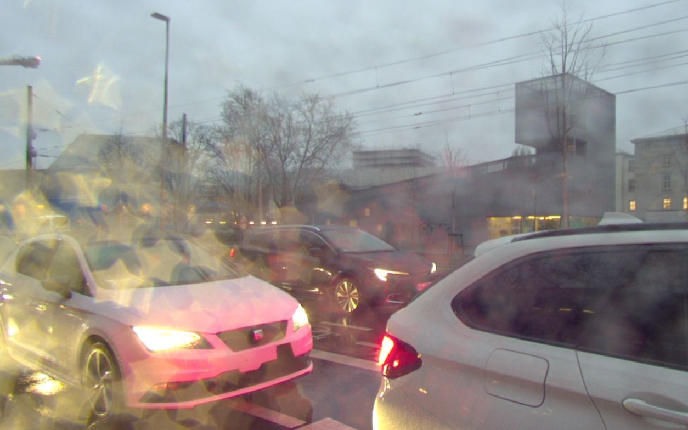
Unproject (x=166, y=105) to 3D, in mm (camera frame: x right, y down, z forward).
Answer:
(-6268, -3816, 20499)

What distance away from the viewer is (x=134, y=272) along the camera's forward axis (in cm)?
700

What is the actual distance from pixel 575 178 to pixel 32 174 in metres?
36.4

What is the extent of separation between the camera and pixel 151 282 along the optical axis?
623 centimetres

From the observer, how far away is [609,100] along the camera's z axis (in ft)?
151

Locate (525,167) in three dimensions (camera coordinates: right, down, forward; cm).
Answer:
(1478, -376, 4322)

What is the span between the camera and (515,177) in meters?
43.9

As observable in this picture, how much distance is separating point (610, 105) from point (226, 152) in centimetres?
4385

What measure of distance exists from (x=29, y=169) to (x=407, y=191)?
31.4 m

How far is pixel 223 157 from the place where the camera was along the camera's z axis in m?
67.7

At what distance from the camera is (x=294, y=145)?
74057 millimetres

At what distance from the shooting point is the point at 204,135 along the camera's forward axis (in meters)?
75.1

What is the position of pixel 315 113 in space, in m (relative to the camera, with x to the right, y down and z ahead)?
(-3.86, -14.33, 80.43)

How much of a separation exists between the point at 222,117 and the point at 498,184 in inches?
1405

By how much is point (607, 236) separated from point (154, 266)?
17.3 ft

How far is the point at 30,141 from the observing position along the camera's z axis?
36.0 m

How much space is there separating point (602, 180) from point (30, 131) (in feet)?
138

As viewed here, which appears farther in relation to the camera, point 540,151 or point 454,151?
point 540,151

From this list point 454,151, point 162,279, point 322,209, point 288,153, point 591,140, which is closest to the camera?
point 162,279

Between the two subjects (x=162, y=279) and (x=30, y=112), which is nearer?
(x=162, y=279)

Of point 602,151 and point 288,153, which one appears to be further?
point 288,153

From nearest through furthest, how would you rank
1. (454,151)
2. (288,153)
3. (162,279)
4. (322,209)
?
(162,279), (454,151), (322,209), (288,153)

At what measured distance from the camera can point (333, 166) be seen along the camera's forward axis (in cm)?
7881
